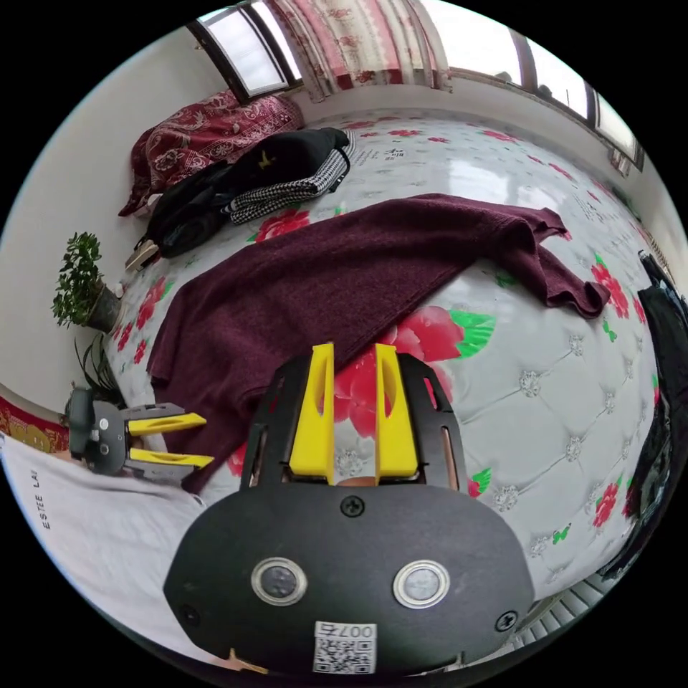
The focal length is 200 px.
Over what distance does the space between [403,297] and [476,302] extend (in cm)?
10.6

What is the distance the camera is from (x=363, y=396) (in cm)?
23.4

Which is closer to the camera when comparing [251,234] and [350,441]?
[350,441]

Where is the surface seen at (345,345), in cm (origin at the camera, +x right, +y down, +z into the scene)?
(-0.1, -0.7, 25.3)

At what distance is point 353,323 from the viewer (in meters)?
0.261

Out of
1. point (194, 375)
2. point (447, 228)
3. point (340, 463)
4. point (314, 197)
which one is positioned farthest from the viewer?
point (314, 197)

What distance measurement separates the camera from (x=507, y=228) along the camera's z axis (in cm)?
20.5

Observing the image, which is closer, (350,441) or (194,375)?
(350,441)

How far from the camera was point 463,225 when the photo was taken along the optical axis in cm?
24.0

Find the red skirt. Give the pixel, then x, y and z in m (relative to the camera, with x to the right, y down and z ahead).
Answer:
(345, 281), at (-0.001, -0.104, 0.289)

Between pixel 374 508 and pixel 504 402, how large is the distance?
0.232 m

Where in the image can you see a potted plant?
(83, 286)

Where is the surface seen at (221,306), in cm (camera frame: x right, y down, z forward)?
(-24.0, -8.6, 34.0)

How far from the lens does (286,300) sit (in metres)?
0.300

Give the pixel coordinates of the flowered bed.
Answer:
(545, 401)

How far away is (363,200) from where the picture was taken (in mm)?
382

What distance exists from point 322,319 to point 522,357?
27.4 centimetres

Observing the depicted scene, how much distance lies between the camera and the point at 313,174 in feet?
1.294

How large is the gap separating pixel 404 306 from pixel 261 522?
0.849 feet

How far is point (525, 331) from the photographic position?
0.209 metres
